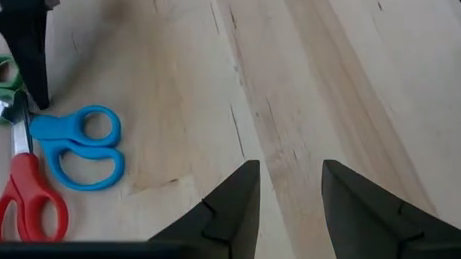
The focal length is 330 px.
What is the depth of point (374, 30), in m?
0.20
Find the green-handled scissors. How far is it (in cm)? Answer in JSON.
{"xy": [1, 89], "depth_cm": 24.5}
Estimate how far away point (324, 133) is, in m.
0.19
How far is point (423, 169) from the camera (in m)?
0.17
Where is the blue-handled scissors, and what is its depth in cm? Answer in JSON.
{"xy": [56, 131], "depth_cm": 21.9}
